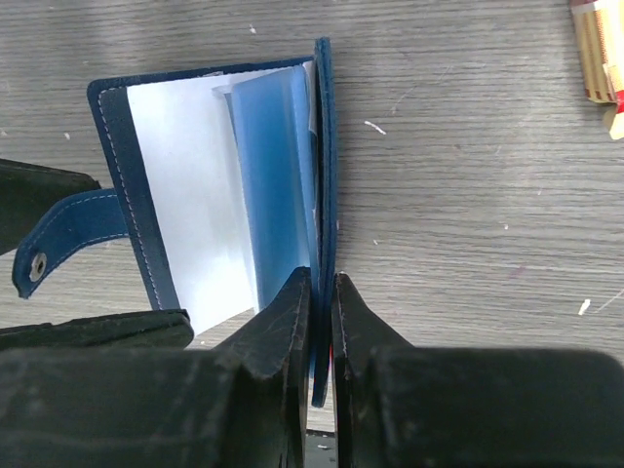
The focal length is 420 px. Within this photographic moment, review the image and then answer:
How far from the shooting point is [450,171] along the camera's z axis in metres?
0.173

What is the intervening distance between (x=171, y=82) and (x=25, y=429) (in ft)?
0.445

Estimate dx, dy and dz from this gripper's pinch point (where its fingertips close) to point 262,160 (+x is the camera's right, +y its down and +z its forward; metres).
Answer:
(-0.019, -0.041, -0.013)

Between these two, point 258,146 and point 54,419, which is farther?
point 258,146

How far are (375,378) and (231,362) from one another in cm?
1.4

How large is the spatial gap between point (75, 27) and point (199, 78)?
0.253 feet

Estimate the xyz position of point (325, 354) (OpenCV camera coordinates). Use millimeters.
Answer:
(4, 33, 114)

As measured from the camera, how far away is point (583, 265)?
0.580 ft

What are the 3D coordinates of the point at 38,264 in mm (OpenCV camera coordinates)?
(-90, 10, 142)

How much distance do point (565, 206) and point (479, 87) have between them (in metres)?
0.061

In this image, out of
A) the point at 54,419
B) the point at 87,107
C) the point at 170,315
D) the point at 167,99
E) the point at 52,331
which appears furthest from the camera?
the point at 87,107

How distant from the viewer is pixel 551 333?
0.193m

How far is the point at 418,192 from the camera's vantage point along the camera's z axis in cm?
17.9

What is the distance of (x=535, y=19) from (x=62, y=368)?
6.79 inches

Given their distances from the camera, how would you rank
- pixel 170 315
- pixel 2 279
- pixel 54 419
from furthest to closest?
pixel 2 279 → pixel 170 315 → pixel 54 419

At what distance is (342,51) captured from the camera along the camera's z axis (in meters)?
0.163

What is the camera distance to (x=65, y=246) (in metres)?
0.153

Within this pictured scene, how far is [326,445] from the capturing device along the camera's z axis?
0.252 m

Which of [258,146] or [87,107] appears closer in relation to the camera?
[258,146]

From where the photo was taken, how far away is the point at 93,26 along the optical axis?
0.179 m

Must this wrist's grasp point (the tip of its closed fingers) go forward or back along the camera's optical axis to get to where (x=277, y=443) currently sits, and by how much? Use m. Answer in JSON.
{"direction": "back", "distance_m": 0.084}

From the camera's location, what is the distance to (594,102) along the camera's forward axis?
152mm

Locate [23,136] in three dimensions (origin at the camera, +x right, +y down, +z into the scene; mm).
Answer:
(-139, -47, 208)

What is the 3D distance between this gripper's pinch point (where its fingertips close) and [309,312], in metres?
0.030

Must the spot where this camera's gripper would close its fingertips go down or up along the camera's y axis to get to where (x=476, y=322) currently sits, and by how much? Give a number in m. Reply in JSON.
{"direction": "down", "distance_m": 0.025}

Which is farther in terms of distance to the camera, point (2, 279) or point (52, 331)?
point (2, 279)
